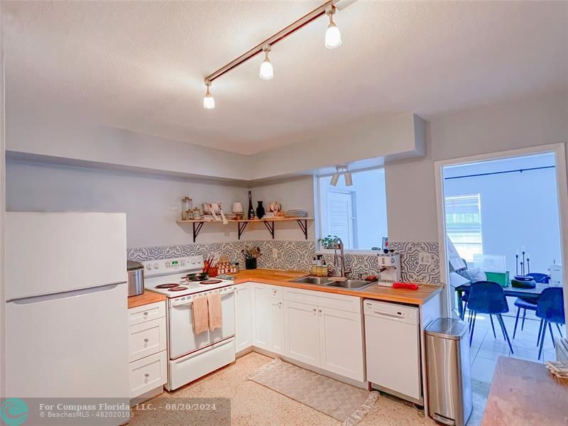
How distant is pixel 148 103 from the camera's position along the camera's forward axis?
226 centimetres

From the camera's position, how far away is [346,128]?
2.98 meters

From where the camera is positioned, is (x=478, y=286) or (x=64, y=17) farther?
(x=478, y=286)

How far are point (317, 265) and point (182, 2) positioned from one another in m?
2.83

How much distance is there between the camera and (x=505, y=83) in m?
2.12

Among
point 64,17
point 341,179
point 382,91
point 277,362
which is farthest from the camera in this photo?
point 341,179

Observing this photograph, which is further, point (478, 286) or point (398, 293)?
point (478, 286)

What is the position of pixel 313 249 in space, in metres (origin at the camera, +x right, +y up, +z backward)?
(0.37, -0.46, -3.75)

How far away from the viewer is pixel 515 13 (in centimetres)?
139

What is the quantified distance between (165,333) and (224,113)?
2.00 meters

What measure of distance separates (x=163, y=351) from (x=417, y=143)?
114 inches

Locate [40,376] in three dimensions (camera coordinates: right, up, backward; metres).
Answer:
(-1.56, -1.05, -1.92)

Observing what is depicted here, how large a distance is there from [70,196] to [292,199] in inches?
95.3

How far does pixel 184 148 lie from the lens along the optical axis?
10.8ft

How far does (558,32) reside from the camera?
5.03 feet

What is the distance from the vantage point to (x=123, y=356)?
229 cm

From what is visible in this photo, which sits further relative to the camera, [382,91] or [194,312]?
[194,312]

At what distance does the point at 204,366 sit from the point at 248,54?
272 cm

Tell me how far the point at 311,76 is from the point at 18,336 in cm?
245

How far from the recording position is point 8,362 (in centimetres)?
183

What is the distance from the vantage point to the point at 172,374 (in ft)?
8.73

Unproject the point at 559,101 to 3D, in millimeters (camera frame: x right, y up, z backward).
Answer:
(2099, 846, -2283)

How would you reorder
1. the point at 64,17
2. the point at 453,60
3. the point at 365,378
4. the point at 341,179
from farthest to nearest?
the point at 341,179 > the point at 365,378 > the point at 453,60 > the point at 64,17
